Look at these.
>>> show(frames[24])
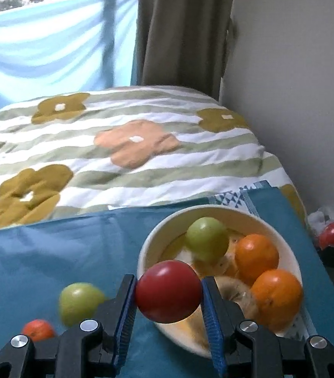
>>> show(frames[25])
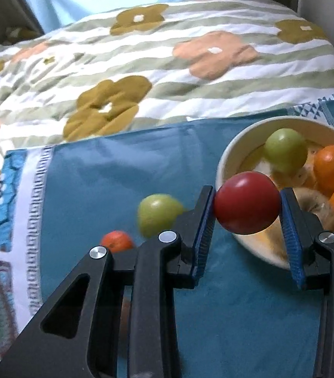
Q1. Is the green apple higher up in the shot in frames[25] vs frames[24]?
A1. Yes

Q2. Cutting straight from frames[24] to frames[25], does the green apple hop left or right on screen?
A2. Right

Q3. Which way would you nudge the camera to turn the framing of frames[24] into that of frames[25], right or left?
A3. Left

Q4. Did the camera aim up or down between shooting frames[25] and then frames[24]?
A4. Up

